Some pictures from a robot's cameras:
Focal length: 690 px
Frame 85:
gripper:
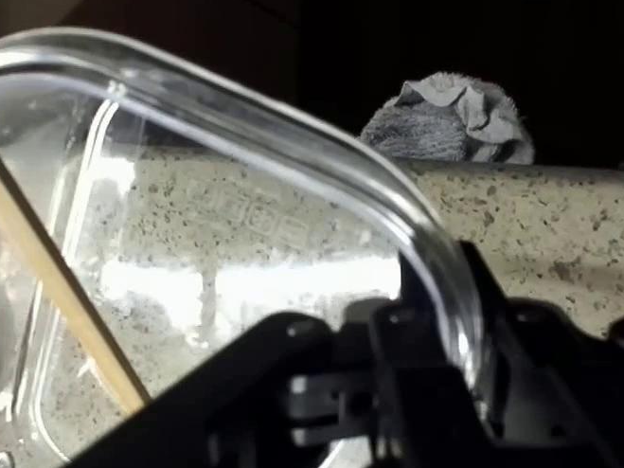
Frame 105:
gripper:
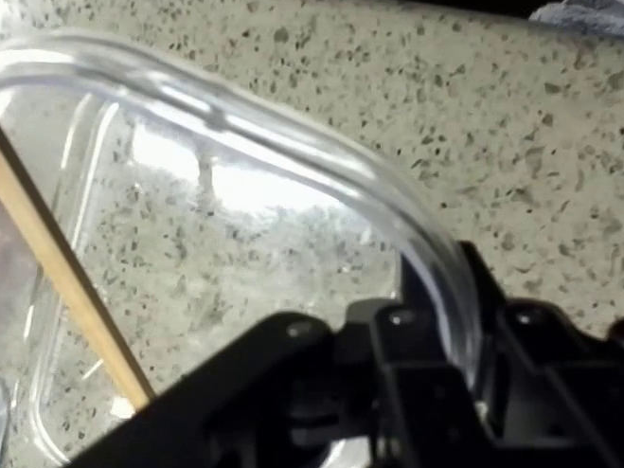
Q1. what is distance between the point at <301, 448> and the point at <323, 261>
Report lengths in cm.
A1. 14.7

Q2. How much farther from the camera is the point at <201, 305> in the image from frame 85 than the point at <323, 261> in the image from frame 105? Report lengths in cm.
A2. 11.1

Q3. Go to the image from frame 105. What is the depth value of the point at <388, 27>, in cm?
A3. 25.6

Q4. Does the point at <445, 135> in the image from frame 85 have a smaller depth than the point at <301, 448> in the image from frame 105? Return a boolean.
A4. false

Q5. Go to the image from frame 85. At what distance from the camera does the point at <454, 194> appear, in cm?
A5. 33.7

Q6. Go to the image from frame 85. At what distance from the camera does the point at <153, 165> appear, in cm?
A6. 37.9

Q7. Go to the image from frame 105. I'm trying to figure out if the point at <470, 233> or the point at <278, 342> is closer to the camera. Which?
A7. point at <278, 342>

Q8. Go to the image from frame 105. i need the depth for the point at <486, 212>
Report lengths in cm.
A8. 25.4

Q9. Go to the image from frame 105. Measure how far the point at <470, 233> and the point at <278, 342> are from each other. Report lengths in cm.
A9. 15.2

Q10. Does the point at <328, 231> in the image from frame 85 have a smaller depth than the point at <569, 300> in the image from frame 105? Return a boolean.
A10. false

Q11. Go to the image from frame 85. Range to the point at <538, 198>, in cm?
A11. 32.7

